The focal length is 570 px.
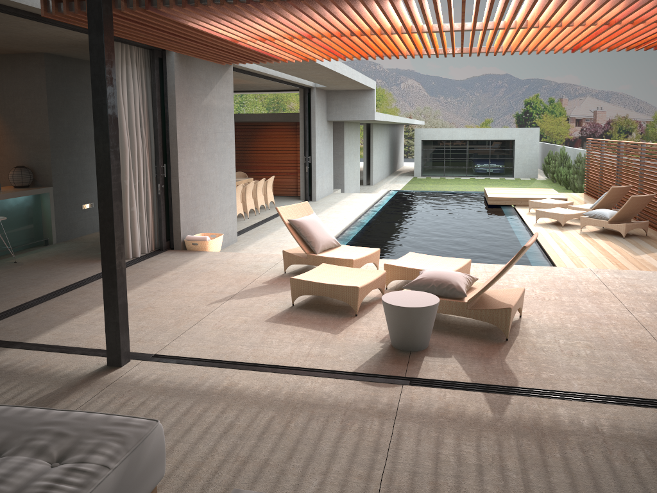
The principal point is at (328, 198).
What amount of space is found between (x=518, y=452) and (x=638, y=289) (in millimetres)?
4001

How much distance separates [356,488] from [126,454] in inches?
44.3

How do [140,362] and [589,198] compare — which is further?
[589,198]

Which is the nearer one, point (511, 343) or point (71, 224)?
point (511, 343)

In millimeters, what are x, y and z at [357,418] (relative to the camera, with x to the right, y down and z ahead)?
(179, 1348, 3477)

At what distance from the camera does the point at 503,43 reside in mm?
7561

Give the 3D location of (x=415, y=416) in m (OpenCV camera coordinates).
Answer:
(0.54, 1.34, 3.50)

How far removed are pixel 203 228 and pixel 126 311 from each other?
4.94 metres

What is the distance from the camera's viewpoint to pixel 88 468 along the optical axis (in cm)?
230

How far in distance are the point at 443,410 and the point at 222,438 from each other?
1370 mm

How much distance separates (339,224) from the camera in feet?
40.8

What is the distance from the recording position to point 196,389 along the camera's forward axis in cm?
388

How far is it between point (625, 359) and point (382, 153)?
26.6 m

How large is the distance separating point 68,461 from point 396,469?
1590mm

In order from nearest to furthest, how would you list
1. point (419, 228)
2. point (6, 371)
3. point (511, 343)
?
point (6, 371)
point (511, 343)
point (419, 228)

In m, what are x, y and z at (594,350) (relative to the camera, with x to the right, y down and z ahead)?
(2.15, 1.22, 4.58)

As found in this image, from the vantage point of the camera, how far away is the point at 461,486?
281cm

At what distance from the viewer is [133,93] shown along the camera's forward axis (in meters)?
7.86

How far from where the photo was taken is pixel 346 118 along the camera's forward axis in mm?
17458

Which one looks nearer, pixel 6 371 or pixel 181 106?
pixel 6 371

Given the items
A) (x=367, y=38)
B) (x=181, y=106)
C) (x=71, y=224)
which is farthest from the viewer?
(x=71, y=224)

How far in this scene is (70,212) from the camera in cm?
928

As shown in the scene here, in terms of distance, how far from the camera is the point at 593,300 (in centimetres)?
588
